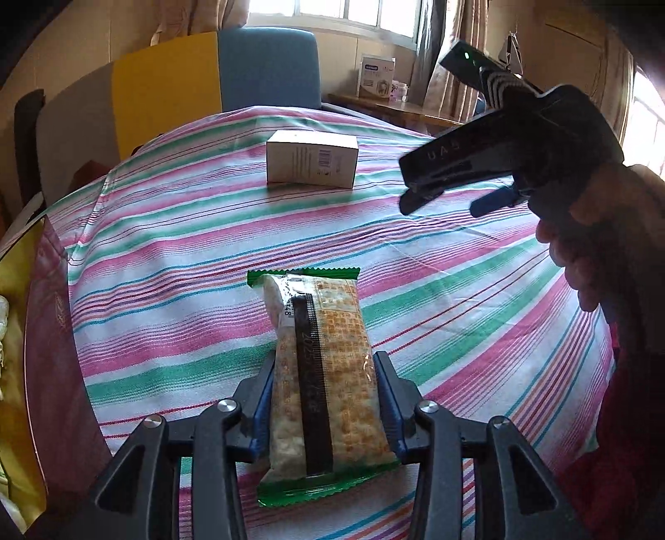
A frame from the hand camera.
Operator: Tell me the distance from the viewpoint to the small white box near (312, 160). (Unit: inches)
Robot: Around 9.7 inches
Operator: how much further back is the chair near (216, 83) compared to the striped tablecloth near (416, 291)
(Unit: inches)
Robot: Around 16.2 inches
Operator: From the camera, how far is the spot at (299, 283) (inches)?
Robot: Around 4.6 inches
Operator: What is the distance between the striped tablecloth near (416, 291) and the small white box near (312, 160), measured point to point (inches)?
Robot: Around 6.9 inches
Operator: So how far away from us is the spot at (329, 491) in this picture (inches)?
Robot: Around 2.7 inches
